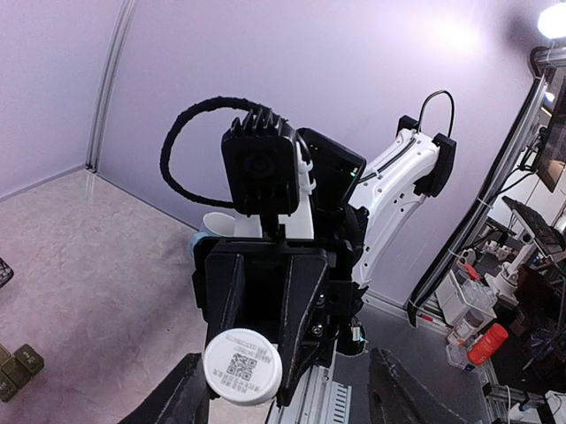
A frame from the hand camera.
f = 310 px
Please find the distance between the printed code at (242, 366) and the gripper's fingertips. Use a full sentence.

Right now, the printed code at (242, 366) is 1.5 centimeters from the gripper tips.

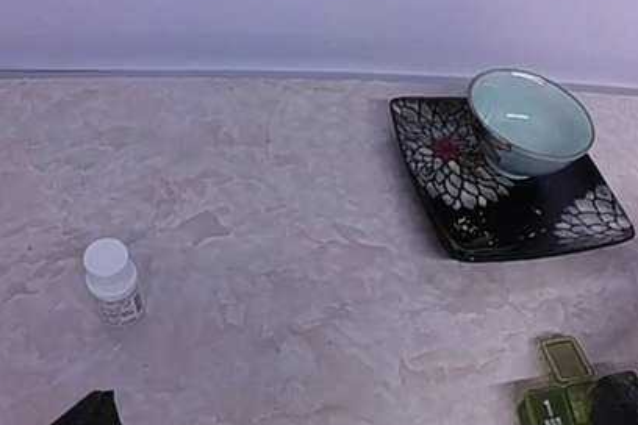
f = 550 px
Please find the distance between the dark patterned plate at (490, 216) and the gripper's fingertips. Use a full sentence.

Right now, the dark patterned plate is 37.3 centimeters from the gripper tips.

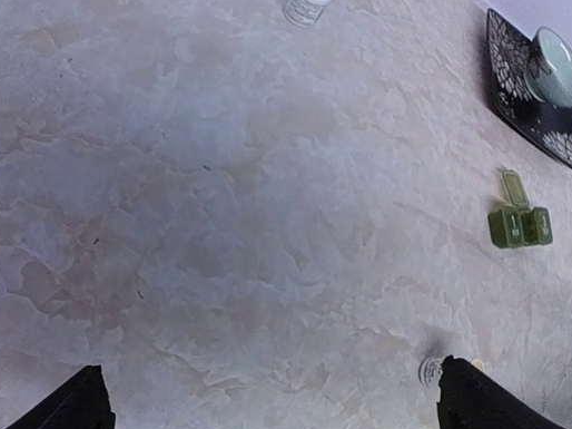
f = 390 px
Please find the distance between the small white bottle and the gripper's fingertips. Use a full sentence.

Right now, the small white bottle is 31.7 centimeters from the gripper tips.

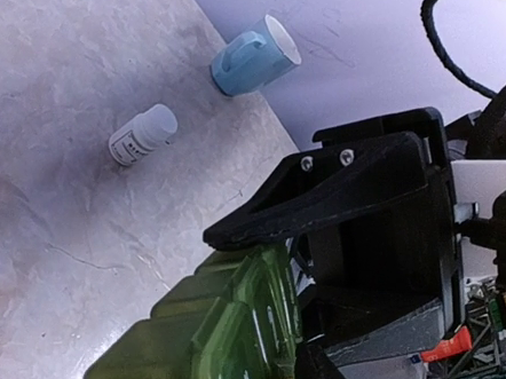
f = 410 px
Please find the distance between the white bottle and the gripper's fingertips. Use a full sentence.

Right now, the white bottle is 25.3 centimeters from the gripper tips.

